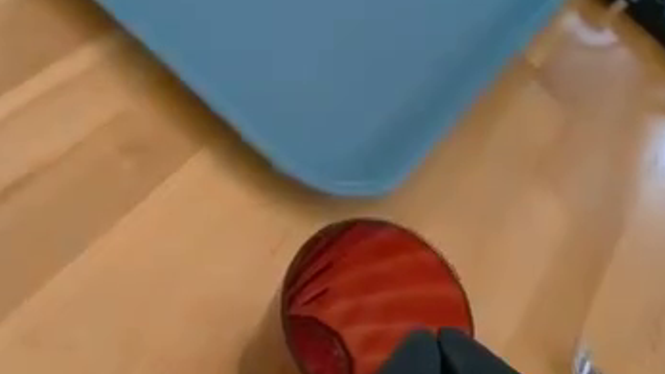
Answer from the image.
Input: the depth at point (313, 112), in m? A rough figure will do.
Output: 0.44 meters
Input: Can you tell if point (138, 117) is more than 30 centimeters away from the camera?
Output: Yes
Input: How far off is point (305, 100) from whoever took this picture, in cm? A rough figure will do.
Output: 44 centimeters
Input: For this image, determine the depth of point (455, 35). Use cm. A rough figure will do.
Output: 54 centimeters
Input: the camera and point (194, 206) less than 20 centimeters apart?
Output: No
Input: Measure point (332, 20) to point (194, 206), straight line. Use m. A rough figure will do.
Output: 0.20 meters
